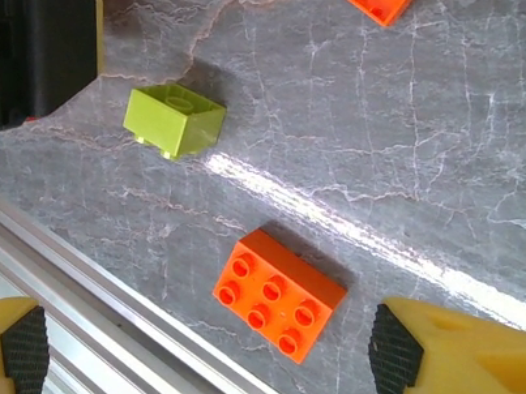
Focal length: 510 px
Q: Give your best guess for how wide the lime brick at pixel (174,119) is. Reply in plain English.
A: Close to 1.8 inches.
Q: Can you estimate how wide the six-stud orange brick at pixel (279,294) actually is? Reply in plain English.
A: 1.8 inches, roughly.
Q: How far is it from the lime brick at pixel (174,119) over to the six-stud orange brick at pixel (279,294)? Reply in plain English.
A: My estimate is 3.3 inches.
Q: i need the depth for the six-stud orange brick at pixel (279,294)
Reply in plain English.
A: 8.2 inches, roughly.
